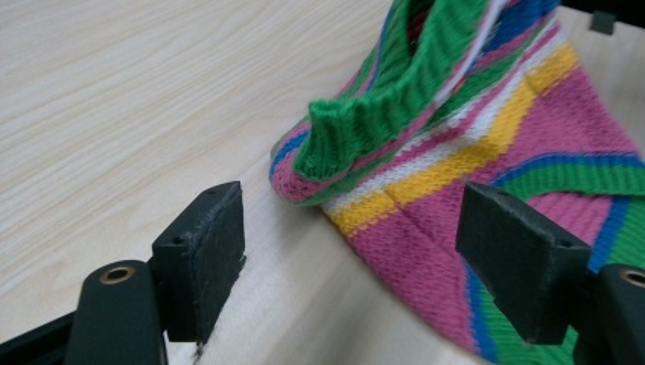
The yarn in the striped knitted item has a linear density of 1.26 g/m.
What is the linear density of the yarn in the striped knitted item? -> The yarn's linear density is 1.26 g/m.
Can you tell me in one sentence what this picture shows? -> A colourful striped knitted item lies on a pale wood-grain surface, with a dark two-fingered gripper in front of it.
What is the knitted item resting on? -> A pale wood-grain surface
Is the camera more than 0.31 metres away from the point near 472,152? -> No
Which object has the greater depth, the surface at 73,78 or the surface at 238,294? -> The surface at 73,78
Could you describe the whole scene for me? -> A knitted item with pink, green, blue, yellow and white stripes lies partly folded on a light wood-grain surface. Two black gripper fingers reach in from the bottom of the view, one over the bare surface and the other over the knitting. Part of the knitting runs out of view on the right.
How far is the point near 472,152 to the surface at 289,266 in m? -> Approximately 0.124 metres
